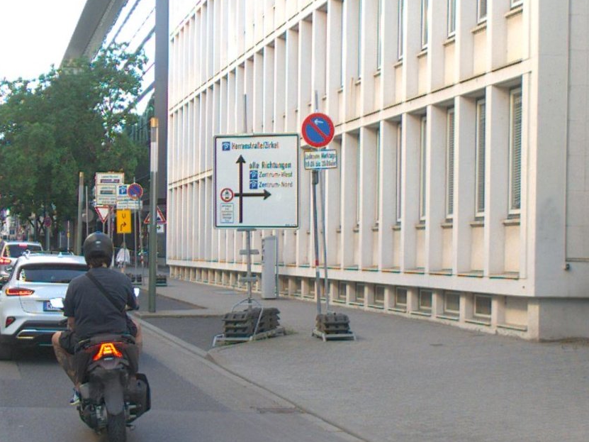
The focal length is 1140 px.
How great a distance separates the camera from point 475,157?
2058 centimetres

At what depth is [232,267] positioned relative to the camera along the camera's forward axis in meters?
39.0

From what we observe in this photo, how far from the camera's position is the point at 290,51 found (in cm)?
3193

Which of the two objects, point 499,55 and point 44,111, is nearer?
point 499,55

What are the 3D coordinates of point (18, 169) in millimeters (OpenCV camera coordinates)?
(-15398, -2801, 62899)

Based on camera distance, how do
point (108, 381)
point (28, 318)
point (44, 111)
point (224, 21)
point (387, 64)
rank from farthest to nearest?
point (44, 111)
point (224, 21)
point (387, 64)
point (28, 318)
point (108, 381)

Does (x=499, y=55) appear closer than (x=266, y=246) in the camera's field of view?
Yes

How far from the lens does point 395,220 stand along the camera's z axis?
79.8 ft

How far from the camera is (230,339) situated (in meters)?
19.6

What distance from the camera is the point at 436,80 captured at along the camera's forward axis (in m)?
21.9

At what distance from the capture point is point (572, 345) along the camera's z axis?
1691cm

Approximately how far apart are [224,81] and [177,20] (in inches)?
437

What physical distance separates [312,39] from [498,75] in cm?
1203

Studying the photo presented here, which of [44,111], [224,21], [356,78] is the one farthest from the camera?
[44,111]

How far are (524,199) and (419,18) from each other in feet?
20.3

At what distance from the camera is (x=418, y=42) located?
2314 centimetres

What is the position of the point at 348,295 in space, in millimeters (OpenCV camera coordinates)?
(1233, 1653, 26857)

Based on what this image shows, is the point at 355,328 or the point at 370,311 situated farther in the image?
the point at 370,311

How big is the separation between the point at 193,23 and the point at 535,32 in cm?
3056

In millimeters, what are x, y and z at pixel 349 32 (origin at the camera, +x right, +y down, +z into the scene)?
(1240, -4138, 26874)

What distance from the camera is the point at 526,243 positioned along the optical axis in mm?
18050

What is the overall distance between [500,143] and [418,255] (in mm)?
4247

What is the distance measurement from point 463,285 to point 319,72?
1050 centimetres
